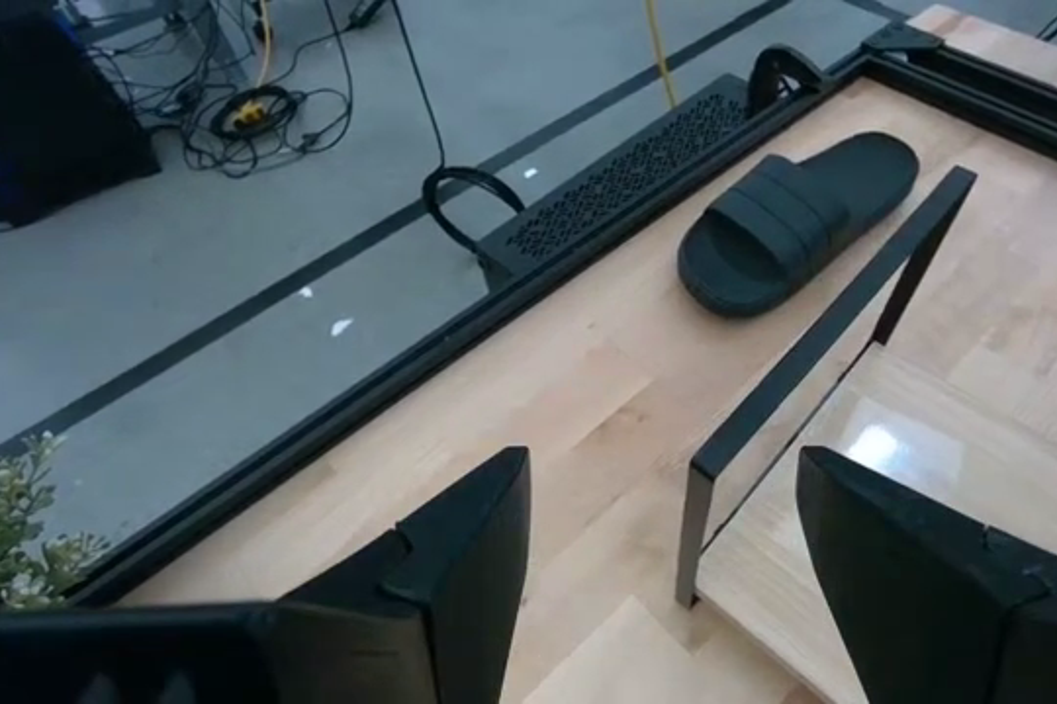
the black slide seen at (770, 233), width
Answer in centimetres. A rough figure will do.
9
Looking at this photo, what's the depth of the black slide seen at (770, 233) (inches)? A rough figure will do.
18
